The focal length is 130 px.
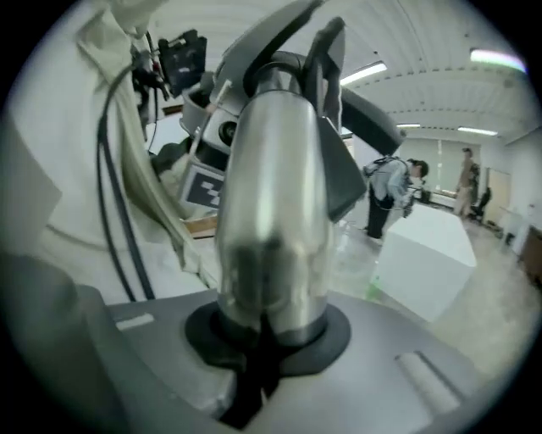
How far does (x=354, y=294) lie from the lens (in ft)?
2.804

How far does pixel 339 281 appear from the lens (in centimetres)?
101.4

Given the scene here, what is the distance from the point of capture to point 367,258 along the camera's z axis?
121.8 cm

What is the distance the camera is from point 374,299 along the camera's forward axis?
75.3 centimetres

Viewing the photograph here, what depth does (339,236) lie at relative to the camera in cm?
174.8

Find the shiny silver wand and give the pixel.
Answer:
(272, 196)

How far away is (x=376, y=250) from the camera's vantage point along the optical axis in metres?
1.319
